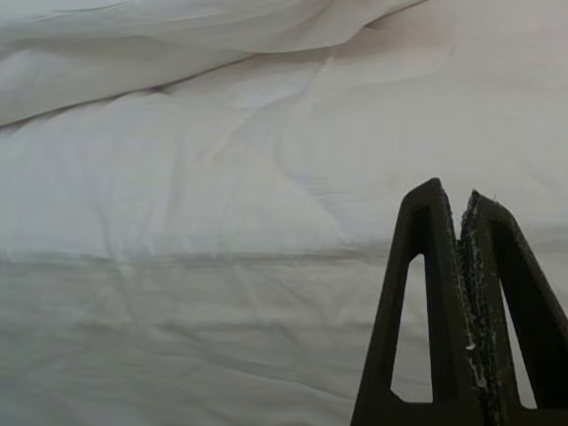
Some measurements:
Judging from the image, how far is pixel [263, 320] from pixel [215, 378], in centimetres? Digits only.
Answer:
6.2
What depth would a depth sensor at the camera report for pixel [106, 19], in centimetres? Digits only.
Answer:
44.7
Quick one: depth of pixel [215, 378], in centimetres? Digits only.
Answer:
43.6
What is the distance between the camera and pixel [263, 320], in centimetres? Digits only.
Answer:
40.5
Estimate the real-world distance between pixel [265, 392] and pixel [156, 203]. Measure in centimetres. Digits only.
Answer:
14.4
What's the range from the camera to pixel [215, 268], in centimetres? Digits only.
Answer:
39.9
Range to pixel [43, 159], in centimetres? Digits only.
Answer:
45.5
Determine the distance from pixel [106, 19] to pixel [215, 268]. Measure in centimetres. Digits only.
Answer:
18.0
